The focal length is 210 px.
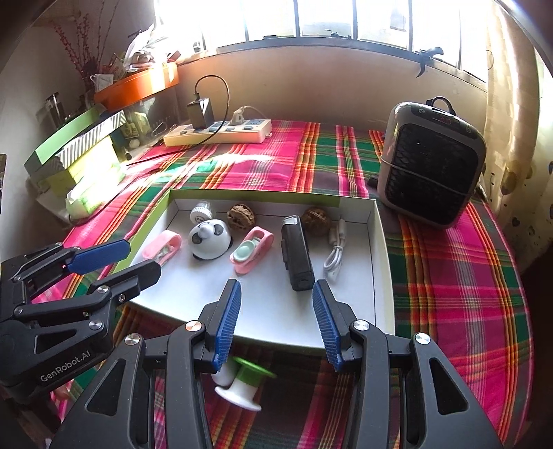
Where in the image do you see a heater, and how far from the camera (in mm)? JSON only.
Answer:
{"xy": [429, 162], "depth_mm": 164}

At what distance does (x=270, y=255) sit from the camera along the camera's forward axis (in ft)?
0.671

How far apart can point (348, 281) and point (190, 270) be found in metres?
0.151

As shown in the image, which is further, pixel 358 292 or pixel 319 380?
pixel 358 292

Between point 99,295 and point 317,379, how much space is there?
0.152m

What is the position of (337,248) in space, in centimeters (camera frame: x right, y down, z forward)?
(5.9, 1.6, 19.3)

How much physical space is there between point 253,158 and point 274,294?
0.786ft

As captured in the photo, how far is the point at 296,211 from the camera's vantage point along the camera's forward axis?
0.749ft

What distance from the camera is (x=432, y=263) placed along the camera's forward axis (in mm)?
180

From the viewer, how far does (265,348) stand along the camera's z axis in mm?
135

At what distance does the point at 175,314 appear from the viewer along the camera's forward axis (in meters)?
0.168

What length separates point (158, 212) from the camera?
22.3 centimetres

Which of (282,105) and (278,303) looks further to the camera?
(282,105)

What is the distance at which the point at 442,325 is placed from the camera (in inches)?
5.31

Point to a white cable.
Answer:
(336, 254)

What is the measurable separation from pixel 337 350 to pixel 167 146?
53.2cm

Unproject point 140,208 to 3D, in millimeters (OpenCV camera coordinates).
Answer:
(-207, -36, 281)

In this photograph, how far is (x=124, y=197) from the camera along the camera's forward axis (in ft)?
1.009

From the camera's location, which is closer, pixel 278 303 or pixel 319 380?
pixel 319 380
